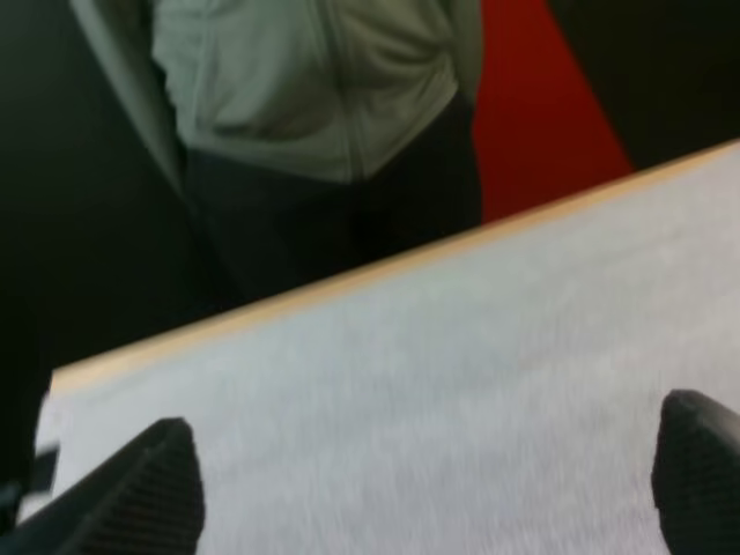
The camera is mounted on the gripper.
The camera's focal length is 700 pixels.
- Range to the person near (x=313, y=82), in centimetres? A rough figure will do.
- 76cm.
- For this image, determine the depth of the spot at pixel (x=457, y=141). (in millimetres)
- 866mm.
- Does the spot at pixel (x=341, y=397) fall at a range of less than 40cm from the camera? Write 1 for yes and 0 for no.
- 0
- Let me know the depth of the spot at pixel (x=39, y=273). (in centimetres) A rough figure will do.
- 113cm.
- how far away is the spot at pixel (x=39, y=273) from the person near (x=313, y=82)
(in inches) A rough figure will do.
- 25in.
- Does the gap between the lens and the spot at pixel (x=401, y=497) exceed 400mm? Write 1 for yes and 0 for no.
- 1
